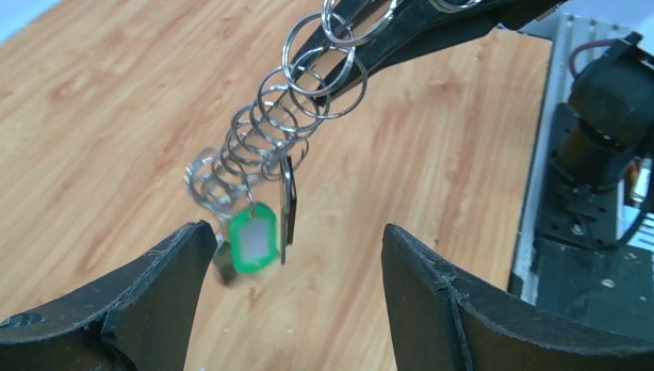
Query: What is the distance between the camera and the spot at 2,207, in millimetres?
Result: 447 mm
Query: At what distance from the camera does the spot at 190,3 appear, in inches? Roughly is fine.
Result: 27 in
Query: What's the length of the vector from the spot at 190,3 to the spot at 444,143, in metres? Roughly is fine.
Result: 0.44 m
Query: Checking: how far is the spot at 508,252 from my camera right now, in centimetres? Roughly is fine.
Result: 45 cm
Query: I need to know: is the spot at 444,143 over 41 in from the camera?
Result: nope
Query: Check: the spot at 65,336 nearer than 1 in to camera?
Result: nope
